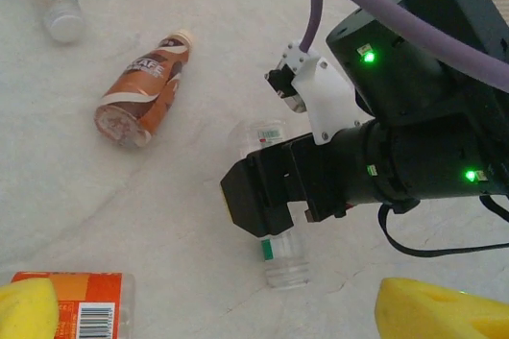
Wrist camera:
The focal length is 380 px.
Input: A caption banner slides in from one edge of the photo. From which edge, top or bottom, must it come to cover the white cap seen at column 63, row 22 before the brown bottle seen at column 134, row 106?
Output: top
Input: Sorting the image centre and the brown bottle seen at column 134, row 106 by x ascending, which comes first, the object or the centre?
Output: the object
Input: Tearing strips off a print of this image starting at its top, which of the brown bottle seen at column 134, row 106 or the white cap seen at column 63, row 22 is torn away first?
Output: the white cap
